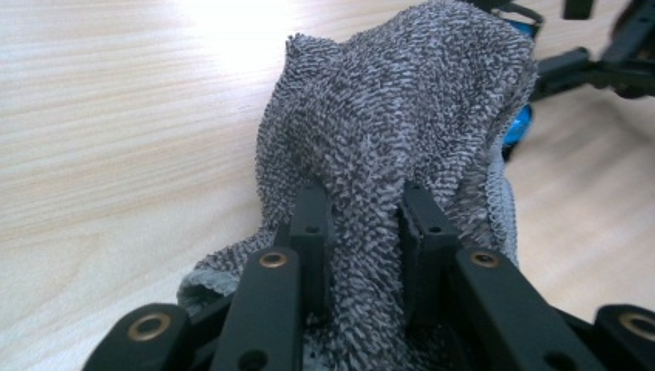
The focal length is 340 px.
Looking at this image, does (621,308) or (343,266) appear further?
(343,266)

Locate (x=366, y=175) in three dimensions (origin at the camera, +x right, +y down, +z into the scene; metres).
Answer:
(0.010, -0.003, 0.090)

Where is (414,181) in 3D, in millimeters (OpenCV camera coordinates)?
(25, -1, 97)

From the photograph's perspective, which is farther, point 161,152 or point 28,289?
point 161,152

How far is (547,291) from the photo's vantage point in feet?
0.532

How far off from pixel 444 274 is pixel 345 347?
0.091 ft

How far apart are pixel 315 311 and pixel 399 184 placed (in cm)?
3.8

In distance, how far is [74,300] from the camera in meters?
0.120

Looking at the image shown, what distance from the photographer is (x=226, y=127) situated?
0.577 ft

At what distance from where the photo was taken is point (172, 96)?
180 mm

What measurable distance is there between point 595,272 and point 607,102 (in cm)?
17.1

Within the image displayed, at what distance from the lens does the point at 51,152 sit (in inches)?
5.83

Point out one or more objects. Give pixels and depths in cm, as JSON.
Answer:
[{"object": "cloth", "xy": [402, 116], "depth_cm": 9.3}]

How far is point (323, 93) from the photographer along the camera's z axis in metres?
0.106

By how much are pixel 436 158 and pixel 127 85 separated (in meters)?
0.164

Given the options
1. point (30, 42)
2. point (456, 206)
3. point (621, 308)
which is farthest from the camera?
point (30, 42)

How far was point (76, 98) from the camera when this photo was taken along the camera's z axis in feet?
0.546

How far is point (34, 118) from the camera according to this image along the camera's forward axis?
0.156m
